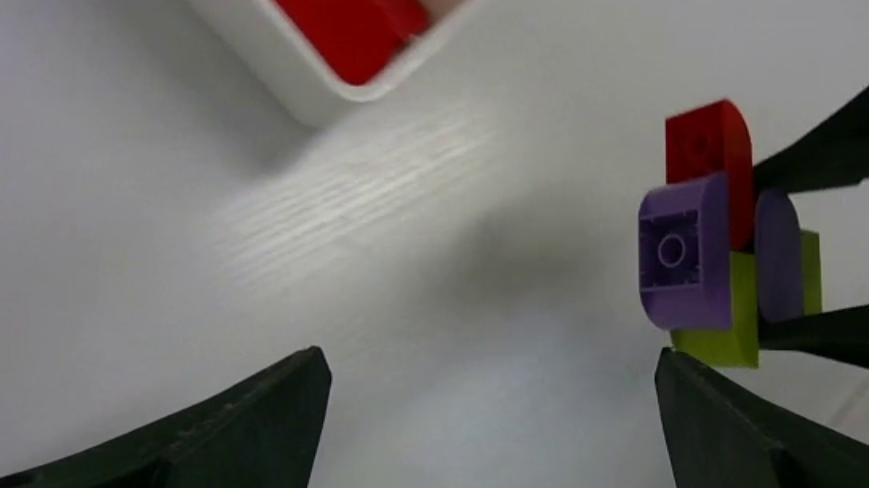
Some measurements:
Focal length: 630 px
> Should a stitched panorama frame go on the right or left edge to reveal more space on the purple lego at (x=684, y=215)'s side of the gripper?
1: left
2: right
2: right
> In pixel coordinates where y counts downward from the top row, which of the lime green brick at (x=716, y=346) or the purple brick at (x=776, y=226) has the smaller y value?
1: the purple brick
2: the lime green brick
1: the purple brick
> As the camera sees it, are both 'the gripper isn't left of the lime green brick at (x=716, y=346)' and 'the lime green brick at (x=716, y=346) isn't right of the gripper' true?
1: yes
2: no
2: no
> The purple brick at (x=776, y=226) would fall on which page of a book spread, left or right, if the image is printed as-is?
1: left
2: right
2: right
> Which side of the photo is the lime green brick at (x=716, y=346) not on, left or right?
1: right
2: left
2: left
